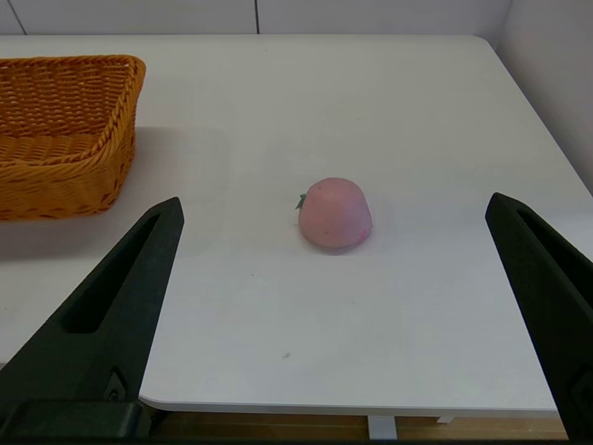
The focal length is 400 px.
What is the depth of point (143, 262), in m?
0.094
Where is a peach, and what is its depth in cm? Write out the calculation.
Location: (335, 214)
Edges: (321, 180), (345, 250)
Apparent size = √((345 − 321)² + (250 − 180)²) = 74 px
True size ≈ 6.2 cm
Distance from the camera = focal length × true size ÷ apparent size = 400 × 6.2 ÷ 74 = 33.5 cm
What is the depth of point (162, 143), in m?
0.450
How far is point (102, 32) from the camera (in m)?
0.664
